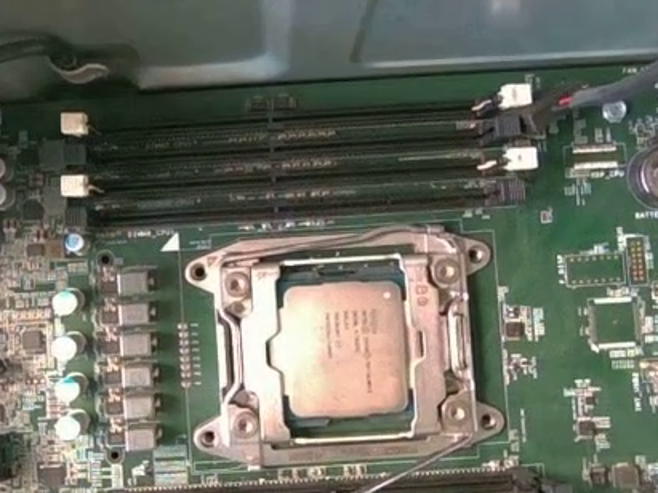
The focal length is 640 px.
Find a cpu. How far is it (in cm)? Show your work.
Pixel: (345, 351)
Edges: (334, 282), (343, 416)
Size in pixels = √((343 - 334)² + (416 - 282)²) = 134 px
True size ≈ 4.3 cm
Depth = focal length · true size / size in pixels = 640 · 4.3 / 134 = 20.5 cm
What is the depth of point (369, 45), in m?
0.196
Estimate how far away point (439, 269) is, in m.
0.208
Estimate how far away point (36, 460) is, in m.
0.216
